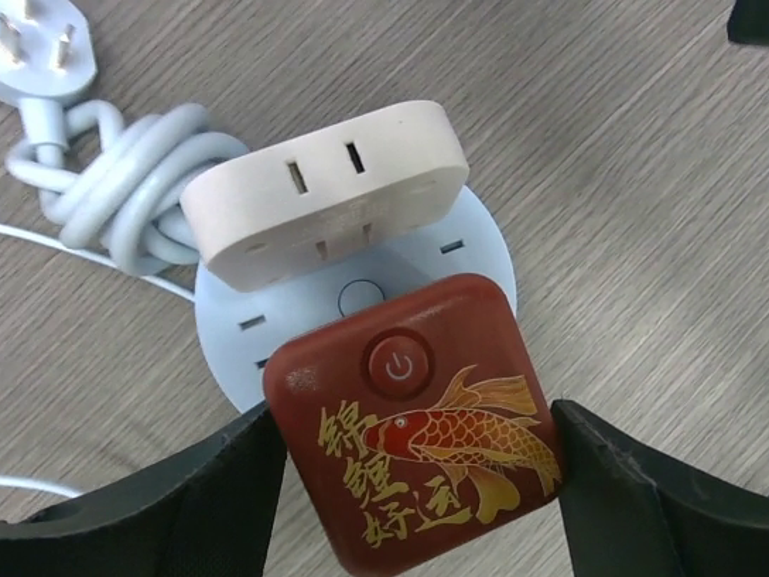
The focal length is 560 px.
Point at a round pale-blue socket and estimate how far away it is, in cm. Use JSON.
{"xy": [470, 241], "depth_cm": 17.8}
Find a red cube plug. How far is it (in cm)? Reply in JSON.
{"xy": [412, 424], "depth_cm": 11.5}
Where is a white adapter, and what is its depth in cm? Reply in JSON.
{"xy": [321, 191], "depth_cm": 11.1}
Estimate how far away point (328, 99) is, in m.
0.20
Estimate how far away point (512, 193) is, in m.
0.21
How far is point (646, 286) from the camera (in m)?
0.21
